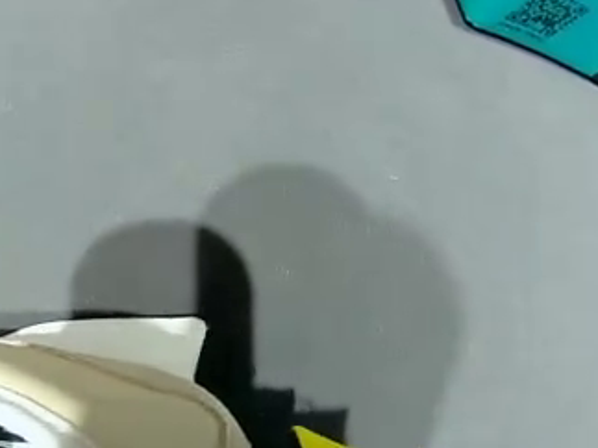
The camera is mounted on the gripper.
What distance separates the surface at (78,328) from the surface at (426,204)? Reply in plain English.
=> A string stretched from the surface at (78,328) to the surface at (426,204) would measure 157 mm.
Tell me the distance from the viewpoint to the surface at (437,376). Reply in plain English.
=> The surface at (437,376) has a depth from the camera of 162 mm.
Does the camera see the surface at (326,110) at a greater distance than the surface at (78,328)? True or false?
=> True.
